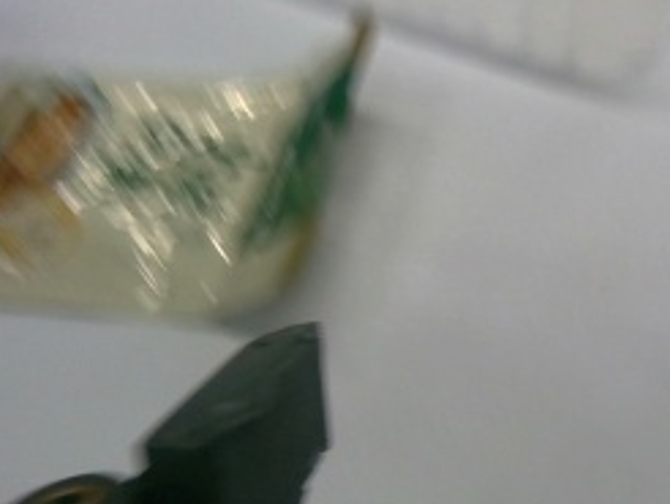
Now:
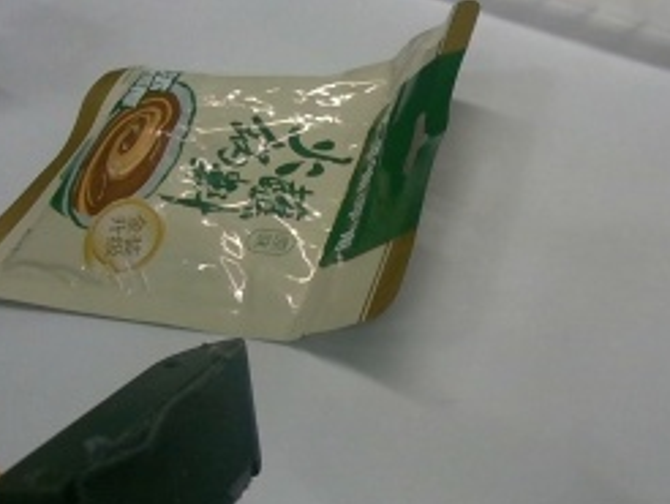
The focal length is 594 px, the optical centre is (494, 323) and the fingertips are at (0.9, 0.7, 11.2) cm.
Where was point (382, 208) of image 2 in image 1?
[294, 208]
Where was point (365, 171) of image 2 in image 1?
[281, 177]
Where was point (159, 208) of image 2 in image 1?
[76, 209]
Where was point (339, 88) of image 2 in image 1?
[255, 104]
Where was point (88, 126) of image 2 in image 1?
out of view
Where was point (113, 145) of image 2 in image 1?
[26, 149]
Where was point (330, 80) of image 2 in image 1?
[247, 96]
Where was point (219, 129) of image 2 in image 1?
[136, 137]
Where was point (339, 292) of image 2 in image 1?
[253, 282]
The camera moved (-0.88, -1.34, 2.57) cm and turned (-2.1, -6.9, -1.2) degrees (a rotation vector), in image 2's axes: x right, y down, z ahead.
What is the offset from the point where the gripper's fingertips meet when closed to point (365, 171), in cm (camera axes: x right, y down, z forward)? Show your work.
In image 1: (281, 177)
Lens distortion: small, but the point shifts too little to triangulate reliably
Estimated depth: about 20.7 cm
Right of the camera = (x - centre x) * depth / focal length = (365 - 494) * 20.7 / 594 = -4.5 cm
Down from the camera = (y - centre y) * depth / focal length = (171 - 323) * 20.7 / 594 = -5.3 cm
Offset = (right, down, depth) - fingertips = (-4.5, -5.3, 20.7) - (0.9, 0.7, 11.2) = (-5.4, -6.0, 9.5) cm
If I closed now, would that point be between the fingertips? no
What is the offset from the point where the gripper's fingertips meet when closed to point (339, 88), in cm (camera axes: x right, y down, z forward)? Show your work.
In image 1: (255, 104)
Lens distortion: small
Without the rotation = (255, 104) rotated by (2.1, 6.9, 1.2) degrees = (337, 84)
Shift in y = 84 - 88 = -4 px, too small to triangulate
Estimated depth: about 24.0 cm
Right of the camera = (x - centre x) * depth / focal length = (339 - 494) * 24.0 / 594 = -6.3 cm
Down from the camera = (y - centre y) * depth / focal length = (88 - 323) * 24.0 / 594 = -9.5 cm
Offset = (right, down, depth) - fingertips = (-6.3, -9.5, 24.0) - (0.9, 0.7, 11.2) = (-7.2, -10.2, 12.8) cm
If I closed now, would that point be between the fingertips? no
